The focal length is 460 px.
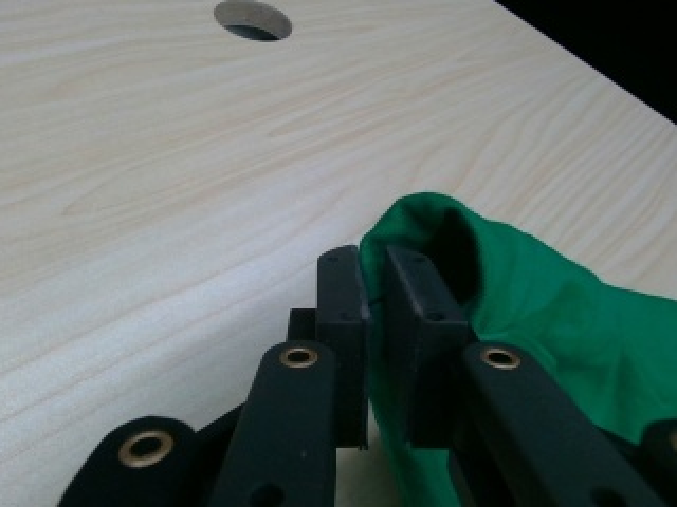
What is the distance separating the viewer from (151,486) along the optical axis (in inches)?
2.00

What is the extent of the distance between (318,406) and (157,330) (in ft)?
0.367

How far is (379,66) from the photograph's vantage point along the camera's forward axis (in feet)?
0.975

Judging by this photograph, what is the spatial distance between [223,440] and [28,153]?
17.7 centimetres

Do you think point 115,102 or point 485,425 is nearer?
point 485,425

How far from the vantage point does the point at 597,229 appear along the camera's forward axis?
10.08 inches

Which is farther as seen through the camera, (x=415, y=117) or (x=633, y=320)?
(x=415, y=117)

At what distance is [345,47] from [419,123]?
79mm

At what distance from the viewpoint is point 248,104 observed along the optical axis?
24.0 centimetres

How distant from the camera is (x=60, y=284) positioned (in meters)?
0.155

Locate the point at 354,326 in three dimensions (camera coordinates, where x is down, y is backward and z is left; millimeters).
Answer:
(12, -79, -3)

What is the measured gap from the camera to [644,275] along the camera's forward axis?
243 millimetres

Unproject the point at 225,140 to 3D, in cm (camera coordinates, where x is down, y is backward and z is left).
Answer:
(-5.4, -21.9, 5.4)

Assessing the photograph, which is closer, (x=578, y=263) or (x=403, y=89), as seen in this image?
(x=578, y=263)

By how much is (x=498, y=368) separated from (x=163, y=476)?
47 millimetres

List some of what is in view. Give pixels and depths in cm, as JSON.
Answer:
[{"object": "green shirt", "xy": [559, 317], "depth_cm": 19.3}]

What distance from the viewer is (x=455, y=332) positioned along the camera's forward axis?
0.077 metres

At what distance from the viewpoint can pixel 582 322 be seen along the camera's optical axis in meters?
0.195
